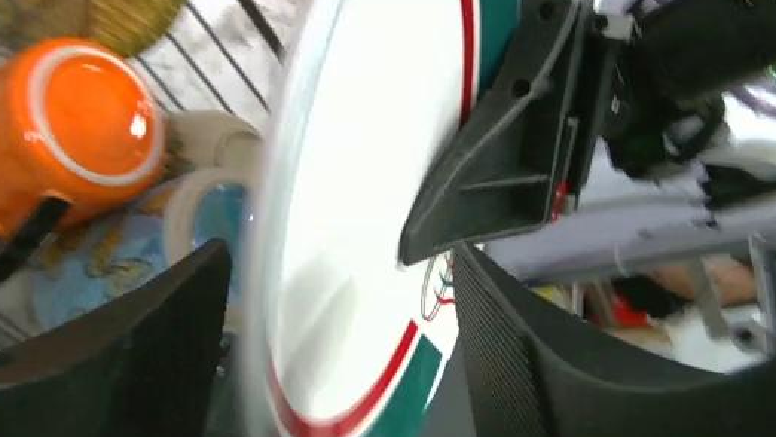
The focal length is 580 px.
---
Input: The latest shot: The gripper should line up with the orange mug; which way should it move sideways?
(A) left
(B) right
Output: A
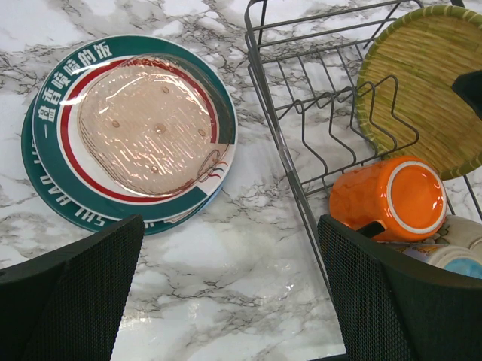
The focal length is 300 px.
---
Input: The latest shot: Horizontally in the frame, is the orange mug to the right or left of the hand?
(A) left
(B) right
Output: B
